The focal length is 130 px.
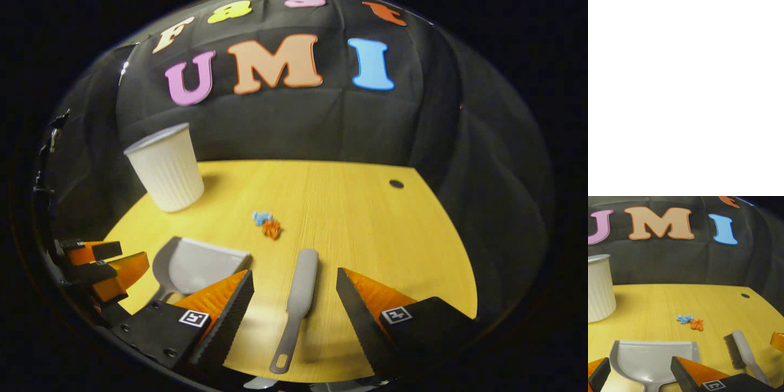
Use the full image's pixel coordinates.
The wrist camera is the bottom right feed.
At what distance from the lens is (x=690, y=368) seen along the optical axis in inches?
4.40

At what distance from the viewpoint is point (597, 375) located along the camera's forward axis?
0.073m

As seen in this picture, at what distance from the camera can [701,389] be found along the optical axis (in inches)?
2.79

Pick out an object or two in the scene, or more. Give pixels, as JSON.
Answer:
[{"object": "grey plastic dustpan", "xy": [653, 363]}]

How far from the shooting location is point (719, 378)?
0.091 m

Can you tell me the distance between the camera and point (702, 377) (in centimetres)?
9.3

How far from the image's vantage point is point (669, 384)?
20.4 cm

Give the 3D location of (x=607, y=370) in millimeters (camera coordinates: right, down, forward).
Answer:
(-83, 100, 102)

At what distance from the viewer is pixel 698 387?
74mm

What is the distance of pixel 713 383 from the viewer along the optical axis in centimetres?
7.5

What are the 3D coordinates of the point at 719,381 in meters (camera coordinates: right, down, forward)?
(0.034, 0.072, 0.077)
